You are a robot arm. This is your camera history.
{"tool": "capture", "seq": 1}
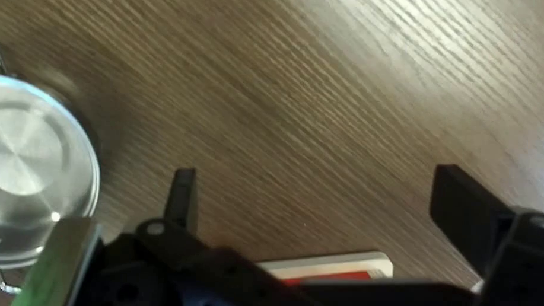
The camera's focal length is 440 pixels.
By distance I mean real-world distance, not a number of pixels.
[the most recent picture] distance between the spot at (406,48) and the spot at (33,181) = 213 millimetres.
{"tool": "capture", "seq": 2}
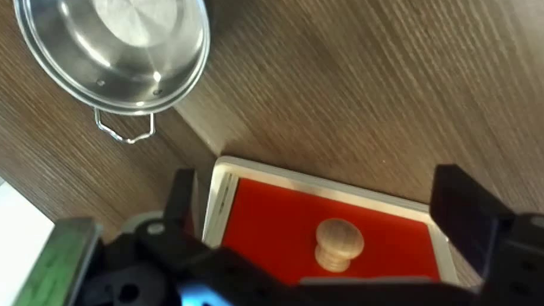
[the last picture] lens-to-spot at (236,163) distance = 271 millimetres.
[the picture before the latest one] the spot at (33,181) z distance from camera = 231 millimetres.
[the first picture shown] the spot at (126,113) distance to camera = 226 millimetres.
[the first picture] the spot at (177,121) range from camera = 230 millimetres.
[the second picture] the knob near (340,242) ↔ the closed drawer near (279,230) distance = 39 millimetres.
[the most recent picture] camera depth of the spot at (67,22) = 233 millimetres.
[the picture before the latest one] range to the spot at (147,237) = 109 millimetres.
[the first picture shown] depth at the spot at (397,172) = 259 millimetres.
